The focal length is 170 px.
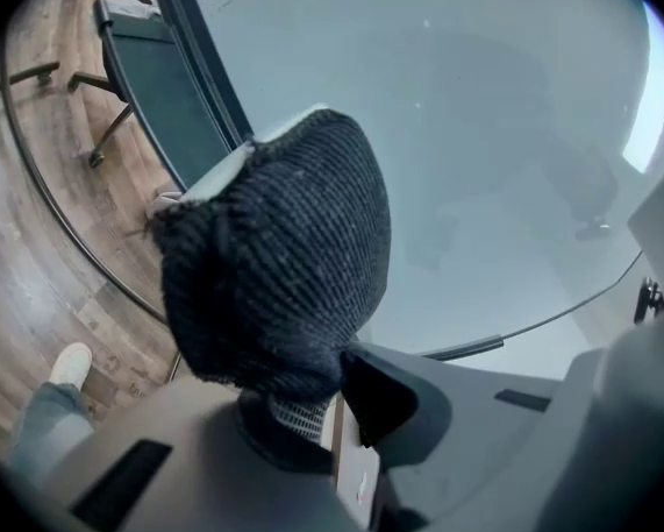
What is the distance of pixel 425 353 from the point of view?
319mm

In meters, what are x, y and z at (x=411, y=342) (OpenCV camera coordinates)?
(0.132, 0.131, 0.270)

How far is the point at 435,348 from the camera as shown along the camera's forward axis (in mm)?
297

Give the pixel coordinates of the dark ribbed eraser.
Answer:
[271, 252]

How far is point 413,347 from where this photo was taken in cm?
28.9

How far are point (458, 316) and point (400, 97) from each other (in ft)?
0.790

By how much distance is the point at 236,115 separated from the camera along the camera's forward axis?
5.7cm

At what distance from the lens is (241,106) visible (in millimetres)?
55

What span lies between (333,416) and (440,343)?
0.329 m

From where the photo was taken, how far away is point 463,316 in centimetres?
19.7

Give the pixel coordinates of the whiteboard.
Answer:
[483,135]

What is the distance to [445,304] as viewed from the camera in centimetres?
17.6

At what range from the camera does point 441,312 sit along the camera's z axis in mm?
189

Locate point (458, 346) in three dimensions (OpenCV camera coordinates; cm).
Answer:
(25.8, 16.8, 29.9)
